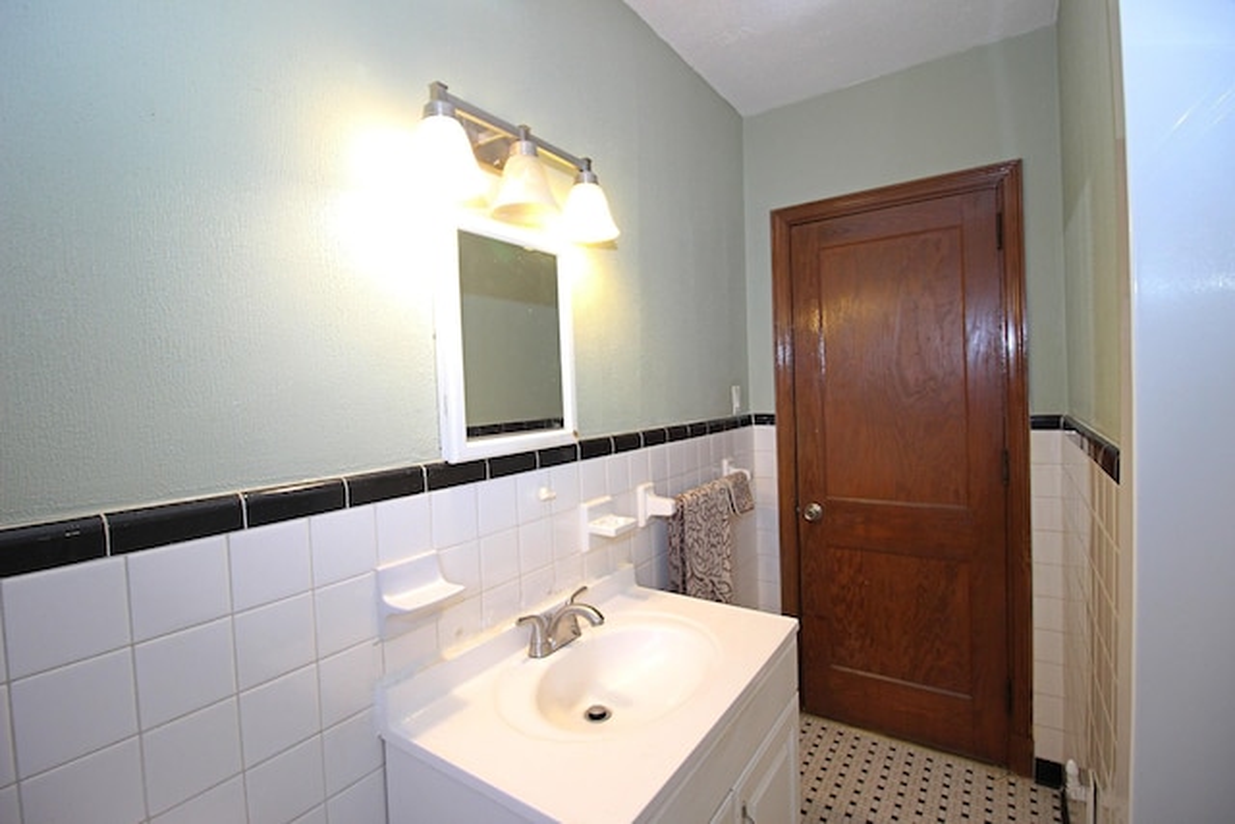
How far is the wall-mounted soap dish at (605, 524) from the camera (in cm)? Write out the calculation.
Edge pixels: (580, 542), (637, 518)
True span ≈ 15.7 cm
Span in the image = sqrt((637 - 580)^2 + (542 - 518)^2) = 62 px
Focal length ≈ 540 px
Depth = focal length * true span / span in the image = 540 * 15.7 / 62 = 136.7 cm
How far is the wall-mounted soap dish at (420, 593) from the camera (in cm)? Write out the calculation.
Edge pixels: (381, 633), (465, 587)
True span ≈ 17.1 cm
Span in the image = sqrt((465 - 381)^2 + (633 - 587)^2) = 96 px
Depth = focal length * true span / span in the image = 540 * 17.1 / 96 = 96.2 cm
